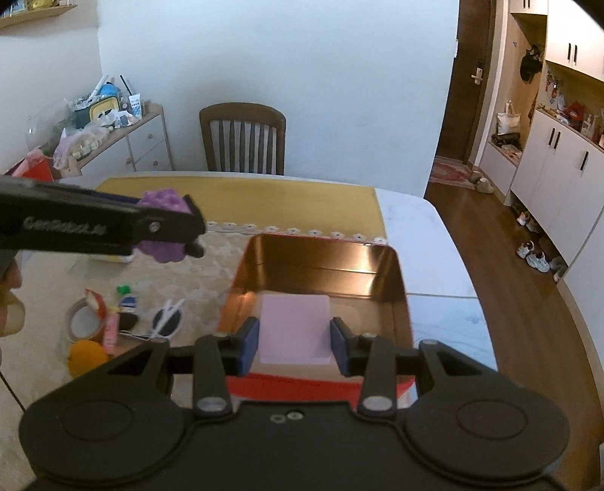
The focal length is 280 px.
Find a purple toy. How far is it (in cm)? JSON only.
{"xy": [164, 198], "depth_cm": 16.1}
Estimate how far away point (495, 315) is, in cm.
120.5
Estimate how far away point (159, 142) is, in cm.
112.6
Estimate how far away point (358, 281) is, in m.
0.368
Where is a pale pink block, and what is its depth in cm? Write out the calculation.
Location: (294, 323)
Endpoints: (294, 364), (296, 294)
Apparent size = √((296 − 294)² + (364 − 294)²) = 70 px
Real size ≈ 3.6 cm
Distance from the camera = focal length × real size / apparent size = 280 × 3.6 / 70 = 14.4 cm
